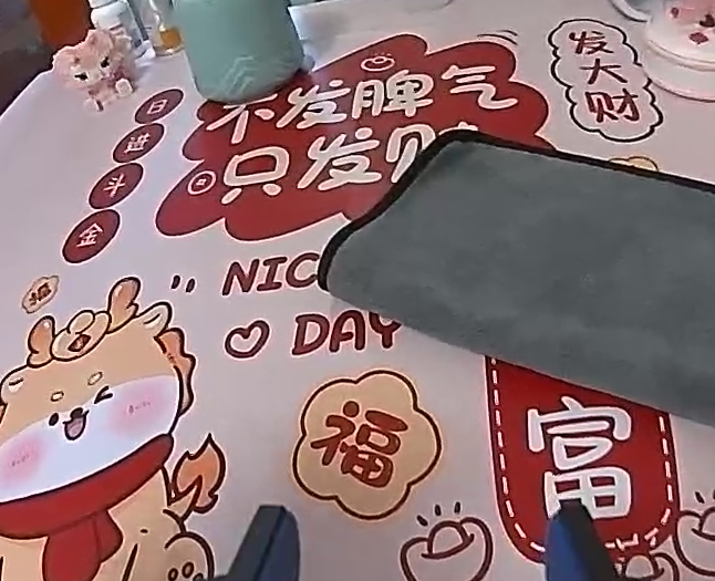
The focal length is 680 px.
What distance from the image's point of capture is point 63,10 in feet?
2.73

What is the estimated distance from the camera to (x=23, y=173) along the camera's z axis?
0.68 metres

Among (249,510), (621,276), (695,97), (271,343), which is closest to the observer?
(249,510)

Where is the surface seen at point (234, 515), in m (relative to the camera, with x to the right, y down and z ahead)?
(-0.068, 0.120, 0.350)

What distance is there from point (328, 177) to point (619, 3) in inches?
14.32

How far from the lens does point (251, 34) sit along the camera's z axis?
1.972 ft

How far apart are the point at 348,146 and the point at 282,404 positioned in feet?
0.82

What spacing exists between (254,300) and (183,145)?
24.2 cm

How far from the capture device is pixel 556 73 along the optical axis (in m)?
0.57

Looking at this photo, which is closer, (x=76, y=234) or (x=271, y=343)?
(x=271, y=343)

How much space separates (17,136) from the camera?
762mm

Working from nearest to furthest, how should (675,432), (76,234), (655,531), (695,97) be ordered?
(655,531) < (675,432) < (695,97) < (76,234)

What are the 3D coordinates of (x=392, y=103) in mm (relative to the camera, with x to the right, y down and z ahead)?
(29, -167, 589)

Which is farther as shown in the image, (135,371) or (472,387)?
(135,371)

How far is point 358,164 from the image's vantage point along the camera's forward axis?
536 millimetres

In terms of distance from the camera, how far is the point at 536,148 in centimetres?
48.3

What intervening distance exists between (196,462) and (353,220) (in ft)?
0.60

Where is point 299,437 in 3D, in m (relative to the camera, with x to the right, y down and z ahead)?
(-0.033, 0.082, 0.374)

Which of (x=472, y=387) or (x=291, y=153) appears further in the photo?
(x=291, y=153)

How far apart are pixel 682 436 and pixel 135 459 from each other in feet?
1.03

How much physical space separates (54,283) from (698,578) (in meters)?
0.51

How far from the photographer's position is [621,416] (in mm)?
335

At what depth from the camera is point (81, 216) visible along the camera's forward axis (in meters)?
0.59
